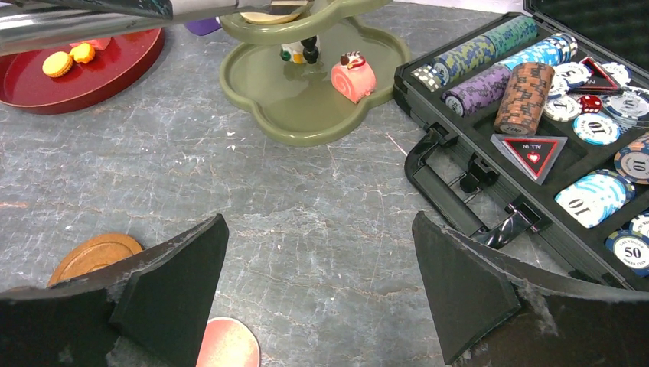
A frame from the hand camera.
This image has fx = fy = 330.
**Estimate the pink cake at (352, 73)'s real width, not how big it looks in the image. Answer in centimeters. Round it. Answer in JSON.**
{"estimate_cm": 6}

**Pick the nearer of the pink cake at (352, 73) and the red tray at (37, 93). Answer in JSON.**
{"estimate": "pink cake"}

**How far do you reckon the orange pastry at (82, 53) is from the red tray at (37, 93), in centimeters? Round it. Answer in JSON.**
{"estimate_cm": 10}

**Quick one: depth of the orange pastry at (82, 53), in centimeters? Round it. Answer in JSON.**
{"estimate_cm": 55}

